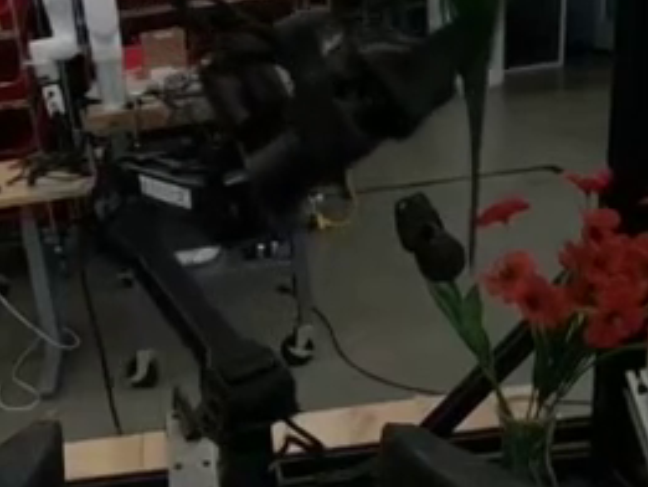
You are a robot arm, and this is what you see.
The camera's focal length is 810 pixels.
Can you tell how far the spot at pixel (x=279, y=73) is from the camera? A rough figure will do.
about 63cm
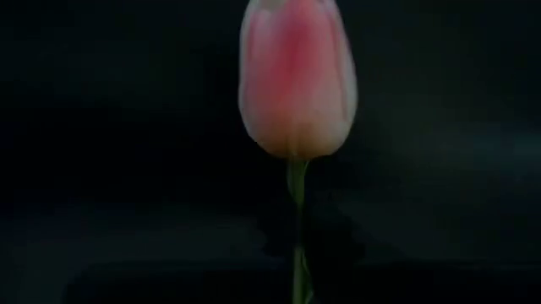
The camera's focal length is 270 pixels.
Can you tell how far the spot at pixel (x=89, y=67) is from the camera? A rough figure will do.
about 9cm
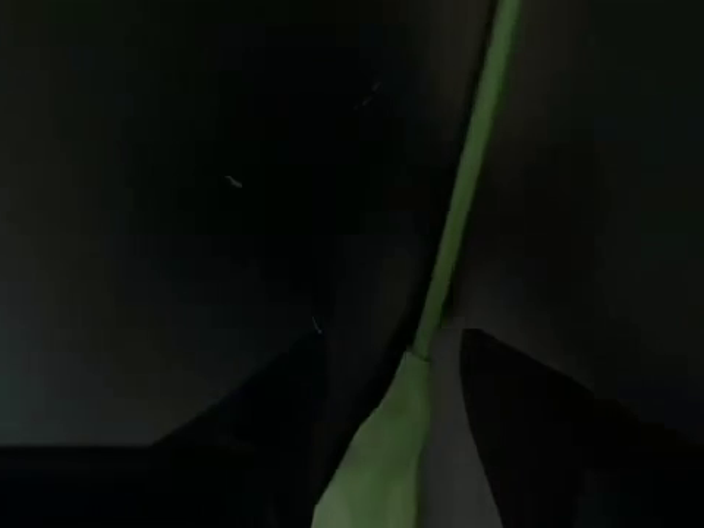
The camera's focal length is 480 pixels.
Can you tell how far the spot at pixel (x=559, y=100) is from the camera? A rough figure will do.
about 11cm
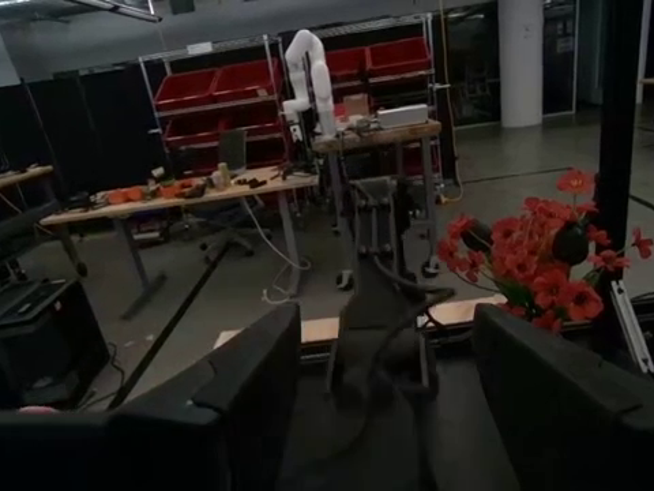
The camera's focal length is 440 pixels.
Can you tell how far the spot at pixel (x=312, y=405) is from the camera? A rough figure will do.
about 75cm
